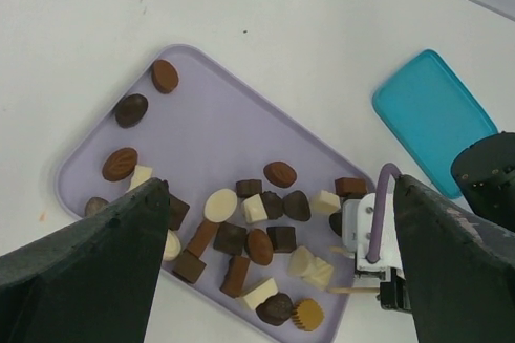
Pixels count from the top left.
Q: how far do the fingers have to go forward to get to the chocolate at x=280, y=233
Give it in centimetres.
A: 13 centimetres.
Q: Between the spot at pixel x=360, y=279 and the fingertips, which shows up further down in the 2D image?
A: The spot at pixel x=360, y=279 is further down in the 2D image.
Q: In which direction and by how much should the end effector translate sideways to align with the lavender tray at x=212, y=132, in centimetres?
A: 7 centimetres left, approximately.
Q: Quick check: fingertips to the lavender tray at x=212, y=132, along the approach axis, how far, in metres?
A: The lavender tray at x=212, y=132: 0.22 metres.
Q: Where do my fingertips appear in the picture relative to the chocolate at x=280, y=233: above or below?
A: In the picture, the fingertips are above the chocolate at x=280, y=233.
